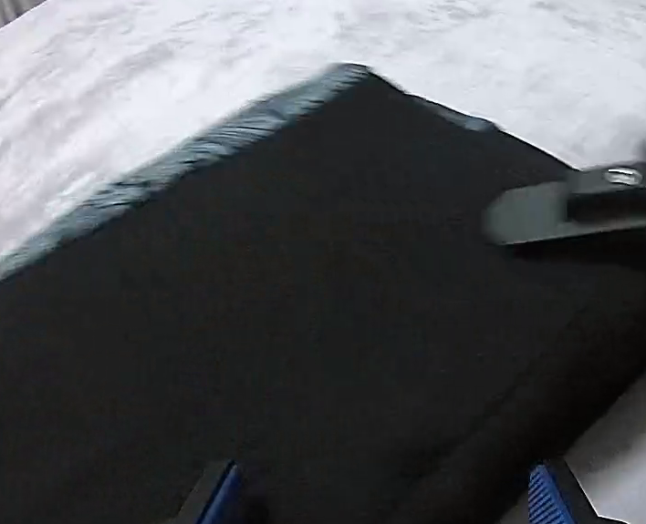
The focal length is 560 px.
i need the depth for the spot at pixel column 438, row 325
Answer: 140 millimeters
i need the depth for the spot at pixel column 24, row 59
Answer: 807 millimeters
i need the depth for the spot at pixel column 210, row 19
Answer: 606 millimeters
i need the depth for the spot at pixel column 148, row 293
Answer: 165 millimeters
